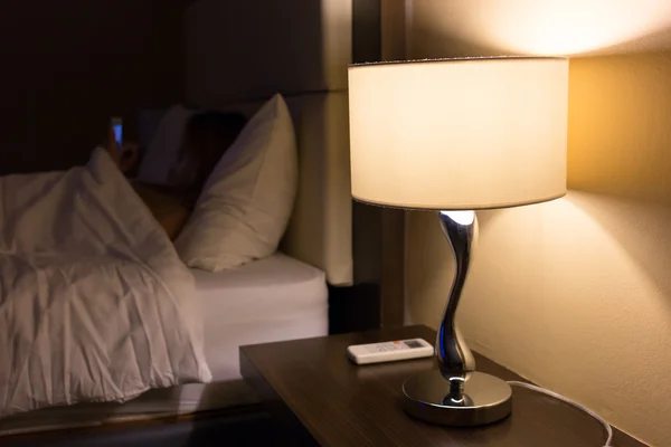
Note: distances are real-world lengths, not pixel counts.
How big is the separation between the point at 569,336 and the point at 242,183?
39.9 inches

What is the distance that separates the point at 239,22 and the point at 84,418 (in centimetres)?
153

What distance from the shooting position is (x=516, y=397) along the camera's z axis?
1.31 metres

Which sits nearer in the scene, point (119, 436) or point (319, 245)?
point (119, 436)

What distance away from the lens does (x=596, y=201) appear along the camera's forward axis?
1.24 meters

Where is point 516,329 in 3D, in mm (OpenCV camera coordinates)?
(336, 197, 1481)

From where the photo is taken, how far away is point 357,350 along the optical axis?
152 centimetres

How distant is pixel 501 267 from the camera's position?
4.92 feet

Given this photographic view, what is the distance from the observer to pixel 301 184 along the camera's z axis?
2150 mm

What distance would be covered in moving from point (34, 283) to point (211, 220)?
489 mm

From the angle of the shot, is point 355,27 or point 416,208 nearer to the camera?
point 416,208

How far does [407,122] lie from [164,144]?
6.51ft

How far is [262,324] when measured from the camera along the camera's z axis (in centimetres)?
187

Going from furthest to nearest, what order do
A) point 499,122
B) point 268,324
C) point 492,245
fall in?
point 268,324
point 492,245
point 499,122

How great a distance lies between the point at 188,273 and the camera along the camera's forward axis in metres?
1.80

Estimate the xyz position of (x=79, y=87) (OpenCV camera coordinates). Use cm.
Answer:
(-139, -74, 434)

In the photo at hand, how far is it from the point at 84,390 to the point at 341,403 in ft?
2.01

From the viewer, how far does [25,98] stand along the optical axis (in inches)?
168

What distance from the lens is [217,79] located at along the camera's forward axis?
10.3 ft

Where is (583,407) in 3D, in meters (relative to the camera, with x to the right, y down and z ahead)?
(0.39, 0.29, 1.24)

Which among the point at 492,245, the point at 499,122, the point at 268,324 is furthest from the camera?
the point at 268,324

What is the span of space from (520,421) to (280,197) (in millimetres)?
1063

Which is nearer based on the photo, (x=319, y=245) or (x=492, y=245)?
(x=492, y=245)
